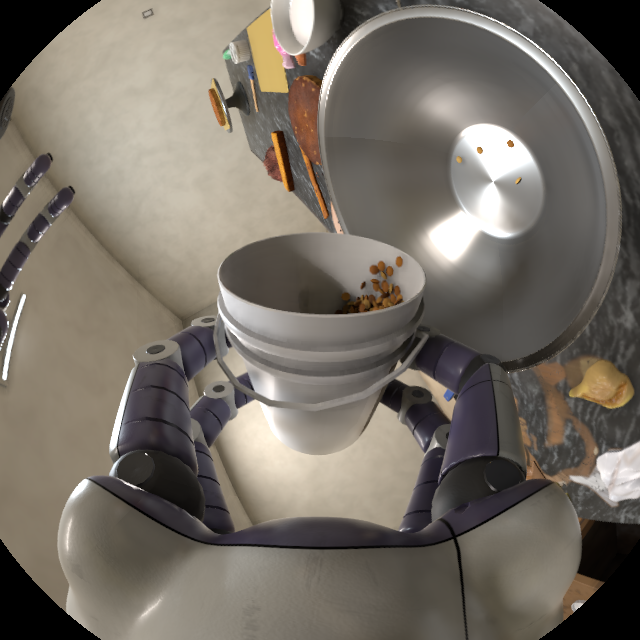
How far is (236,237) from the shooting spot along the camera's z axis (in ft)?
8.940

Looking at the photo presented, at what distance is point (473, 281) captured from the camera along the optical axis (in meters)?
0.204

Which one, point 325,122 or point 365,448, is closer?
point 325,122

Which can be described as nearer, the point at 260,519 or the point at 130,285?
the point at 260,519

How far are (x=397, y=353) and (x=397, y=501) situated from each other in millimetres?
2891

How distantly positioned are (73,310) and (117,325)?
588mm

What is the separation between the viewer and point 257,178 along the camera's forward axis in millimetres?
2204

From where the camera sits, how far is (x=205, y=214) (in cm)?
224.0

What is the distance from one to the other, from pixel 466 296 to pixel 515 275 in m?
0.058

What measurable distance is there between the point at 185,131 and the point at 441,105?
2390 mm

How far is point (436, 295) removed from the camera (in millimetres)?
228

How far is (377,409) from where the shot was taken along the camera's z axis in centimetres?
252.4

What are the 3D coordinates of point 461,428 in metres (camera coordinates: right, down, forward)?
(0.050, 0.038, 0.066)

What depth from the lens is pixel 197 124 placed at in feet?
4.561

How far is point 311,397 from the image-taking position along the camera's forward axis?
0.117m

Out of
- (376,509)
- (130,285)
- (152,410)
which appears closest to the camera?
(152,410)

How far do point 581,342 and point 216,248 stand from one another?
3161mm

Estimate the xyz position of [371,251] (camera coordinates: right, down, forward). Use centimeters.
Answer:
(4.0, -5.3, 17.1)

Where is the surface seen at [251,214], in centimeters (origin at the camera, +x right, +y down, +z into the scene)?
(-83.3, -128.3, 256.2)

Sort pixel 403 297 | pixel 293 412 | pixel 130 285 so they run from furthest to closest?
pixel 130 285, pixel 403 297, pixel 293 412

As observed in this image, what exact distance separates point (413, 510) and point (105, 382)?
2.130 m

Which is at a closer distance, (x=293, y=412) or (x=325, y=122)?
(x=293, y=412)

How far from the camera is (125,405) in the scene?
0.198ft
